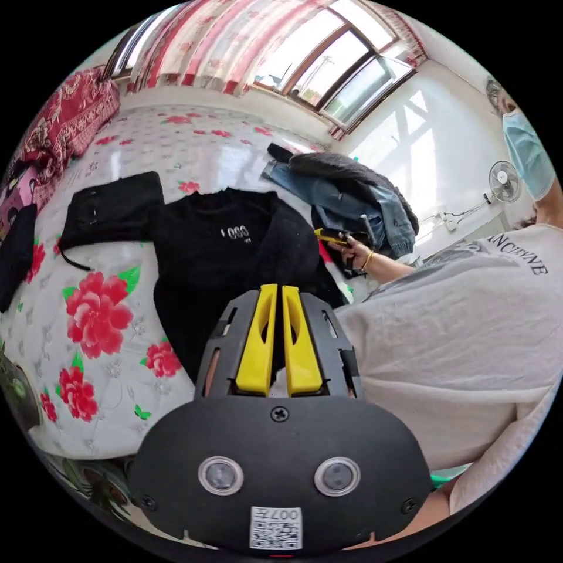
Operator: How far back from the lens is the spot at <185, 398>? Give it in mm. Answer in a sentence.
Robot: Measured from the camera, the spot at <185, 398> is 242 millimetres away.
Operator: The spot at <422, 237> is how far from the camera? Give it in mm. Answer in a sentence.
Robot: The spot at <422, 237> lies at roughly 1493 millimetres from the camera.
Operator: Please give distance of the spot at <185, 398> from the spot at <422, 237>. Give it in mm. Answer in a sentence.
Robot: As the crow flies, the spot at <185, 398> to the spot at <422, 237> is 2356 millimetres.
Operator: Looking at this photo, what's the depth of the spot at <367, 156>? Give it in mm. Answer in a sentence.
Robot: The camera is separated from the spot at <367, 156> by 1630 millimetres.
